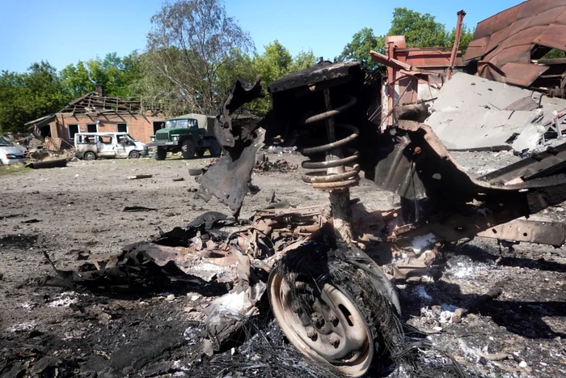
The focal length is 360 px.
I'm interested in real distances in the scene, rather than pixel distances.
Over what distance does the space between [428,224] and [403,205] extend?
0.87 ft

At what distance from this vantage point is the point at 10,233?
6418 millimetres

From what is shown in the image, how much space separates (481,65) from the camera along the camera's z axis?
1209 centimetres

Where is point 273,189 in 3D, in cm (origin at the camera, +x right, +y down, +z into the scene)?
(-28, 0, 1101)

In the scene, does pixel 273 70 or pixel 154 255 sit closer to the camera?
pixel 154 255

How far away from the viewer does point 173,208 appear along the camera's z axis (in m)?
8.59

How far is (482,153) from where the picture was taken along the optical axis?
9430 millimetres

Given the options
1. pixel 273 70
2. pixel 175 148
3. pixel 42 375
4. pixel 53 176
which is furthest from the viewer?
pixel 273 70

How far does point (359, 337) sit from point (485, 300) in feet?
6.23

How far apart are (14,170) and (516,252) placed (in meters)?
20.6

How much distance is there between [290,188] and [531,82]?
7826 millimetres

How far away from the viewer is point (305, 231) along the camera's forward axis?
374 cm

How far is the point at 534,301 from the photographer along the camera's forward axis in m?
3.63

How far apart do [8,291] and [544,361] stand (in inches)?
203

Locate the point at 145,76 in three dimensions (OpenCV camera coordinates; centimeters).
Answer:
(-1204, -982, 3145)

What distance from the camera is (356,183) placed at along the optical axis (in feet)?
8.82

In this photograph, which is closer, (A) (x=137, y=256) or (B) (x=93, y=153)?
(A) (x=137, y=256)

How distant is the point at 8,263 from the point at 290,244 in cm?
417

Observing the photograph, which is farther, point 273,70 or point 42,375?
point 273,70

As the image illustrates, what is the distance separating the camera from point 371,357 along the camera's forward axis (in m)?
2.29

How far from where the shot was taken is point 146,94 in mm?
31703

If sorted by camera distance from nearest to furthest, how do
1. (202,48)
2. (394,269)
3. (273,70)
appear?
1. (394,269)
2. (202,48)
3. (273,70)

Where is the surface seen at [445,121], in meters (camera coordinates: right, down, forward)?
(4.85, -2.00, 10.71)
